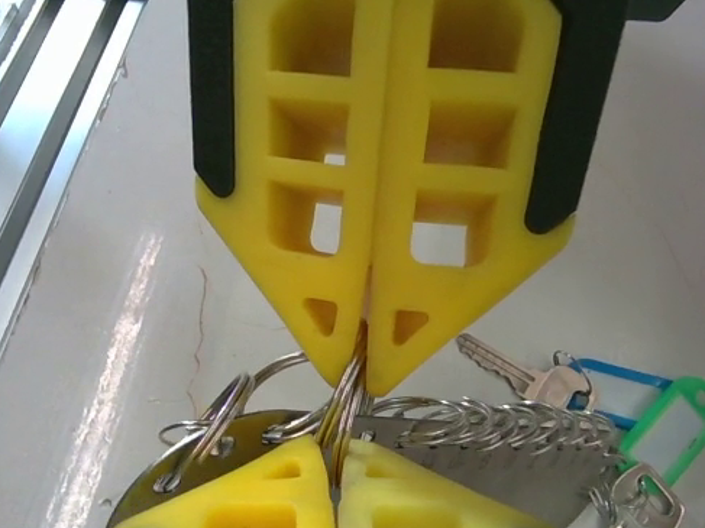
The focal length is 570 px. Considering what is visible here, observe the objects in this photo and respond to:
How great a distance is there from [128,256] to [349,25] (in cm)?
17.1

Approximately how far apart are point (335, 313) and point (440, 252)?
152 millimetres

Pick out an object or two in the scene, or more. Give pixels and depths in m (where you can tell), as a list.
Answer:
- keyring [501, 424]
- silver key [505, 363]: 0.212 m

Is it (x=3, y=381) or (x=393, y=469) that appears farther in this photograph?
(x=3, y=381)

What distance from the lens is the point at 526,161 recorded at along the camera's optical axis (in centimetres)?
7.2

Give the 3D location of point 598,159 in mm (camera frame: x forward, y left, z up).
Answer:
(258, -110, 47)

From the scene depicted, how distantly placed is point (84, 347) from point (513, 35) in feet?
0.608

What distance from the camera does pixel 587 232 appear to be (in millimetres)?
241

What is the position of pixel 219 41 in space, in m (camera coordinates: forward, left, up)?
(0.072, 0.017, 0.028)

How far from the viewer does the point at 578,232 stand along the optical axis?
0.241m

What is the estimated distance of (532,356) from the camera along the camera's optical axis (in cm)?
21.5

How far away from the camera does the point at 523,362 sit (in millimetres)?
214

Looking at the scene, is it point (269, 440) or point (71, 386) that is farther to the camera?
point (71, 386)

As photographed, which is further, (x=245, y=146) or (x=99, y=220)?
(x=99, y=220)

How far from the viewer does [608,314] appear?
0.225 meters

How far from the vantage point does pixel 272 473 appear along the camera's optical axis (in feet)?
0.259

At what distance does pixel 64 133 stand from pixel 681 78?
0.957 ft

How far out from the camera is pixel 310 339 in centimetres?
8.4
